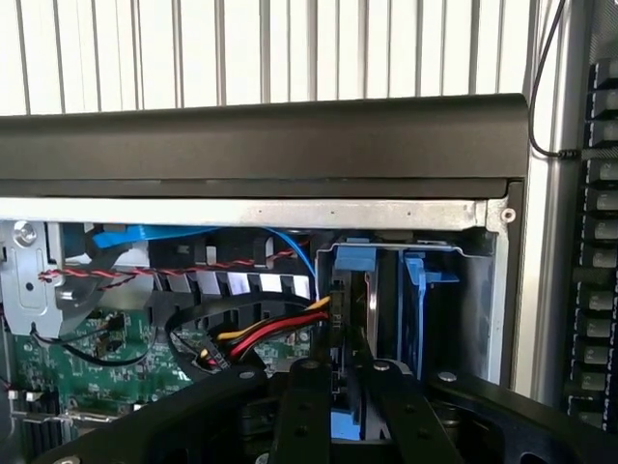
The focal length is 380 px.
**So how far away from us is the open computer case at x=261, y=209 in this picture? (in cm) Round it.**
15 cm

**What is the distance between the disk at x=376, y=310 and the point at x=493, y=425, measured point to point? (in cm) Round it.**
8 cm

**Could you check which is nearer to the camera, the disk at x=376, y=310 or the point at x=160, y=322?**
the disk at x=376, y=310

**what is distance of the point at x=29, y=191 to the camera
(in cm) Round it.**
17 cm

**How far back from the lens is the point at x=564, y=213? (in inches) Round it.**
11 in

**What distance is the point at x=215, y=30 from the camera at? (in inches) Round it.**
13 in

